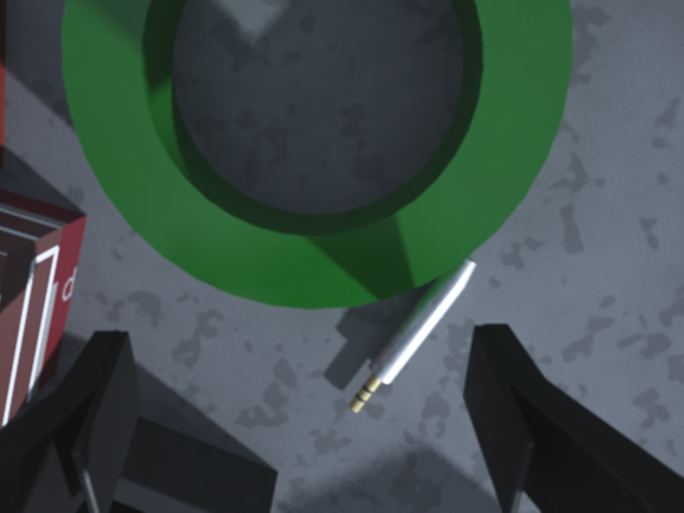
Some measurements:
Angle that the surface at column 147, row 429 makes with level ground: 90 degrees
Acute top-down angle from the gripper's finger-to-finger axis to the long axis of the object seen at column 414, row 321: 56 degrees
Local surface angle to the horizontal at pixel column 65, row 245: 90 degrees
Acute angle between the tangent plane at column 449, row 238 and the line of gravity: 90 degrees
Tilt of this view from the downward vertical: 17 degrees
